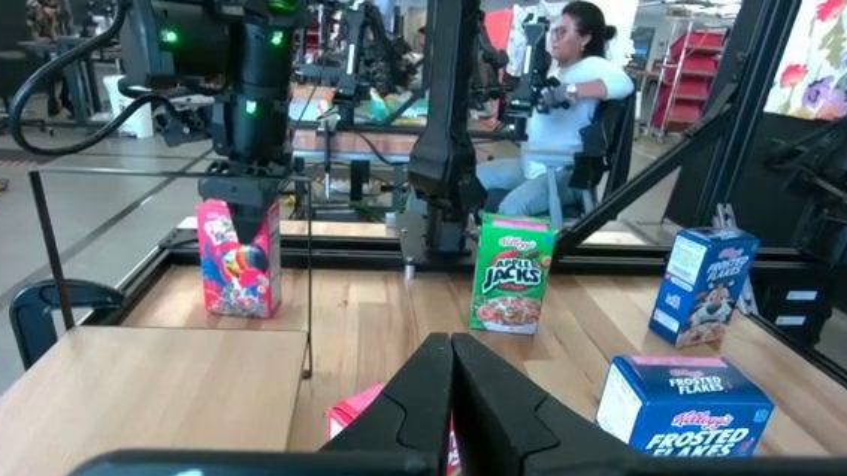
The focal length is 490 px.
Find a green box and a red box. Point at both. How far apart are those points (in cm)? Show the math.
Green box: pixel (519, 238), depth ≈ 48.7 cm
Red box: pixel (239, 267), depth ≈ 49.7 cm
Difference across the image ≈ 28.6 cm
Depth difference = 49.7 - 48.7 = 1.0 cm
Distance = √(difference across the image² + depth difference²) = √(28.6² + 1.0²) = 28.6 cm
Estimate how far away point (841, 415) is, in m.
0.437
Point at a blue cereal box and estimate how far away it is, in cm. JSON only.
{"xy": [684, 409], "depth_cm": 25.0}
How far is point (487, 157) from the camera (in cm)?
196.8
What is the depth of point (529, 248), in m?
0.489
